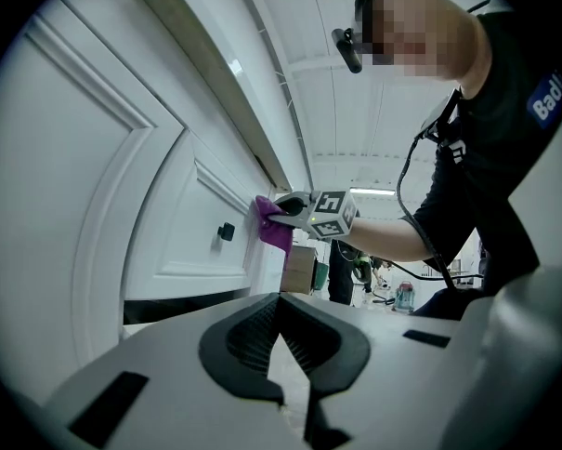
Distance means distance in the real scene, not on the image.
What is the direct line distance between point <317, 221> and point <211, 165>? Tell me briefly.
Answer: The Euclidean distance from point <317, 221> to point <211, 165> measures 20.2 cm.
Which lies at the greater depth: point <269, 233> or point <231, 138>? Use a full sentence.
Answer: Of point <269, 233> and point <231, 138>, the one with the larger depth is point <269, 233>.
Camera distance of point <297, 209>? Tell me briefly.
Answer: Point <297, 209> lies at roughly 35.1 cm from the camera.
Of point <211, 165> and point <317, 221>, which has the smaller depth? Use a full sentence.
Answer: Comparing point <211, 165> and point <317, 221>, the smaller distance from the camera belongs to point <211, 165>.
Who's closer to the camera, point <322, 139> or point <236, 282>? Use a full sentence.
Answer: When point <322, 139> and point <236, 282> are compared by distance to the camera, the closer is point <236, 282>.
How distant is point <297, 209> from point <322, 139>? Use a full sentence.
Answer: Taking depth into account, point <322, 139> and point <297, 209> are 296.6 cm apart.
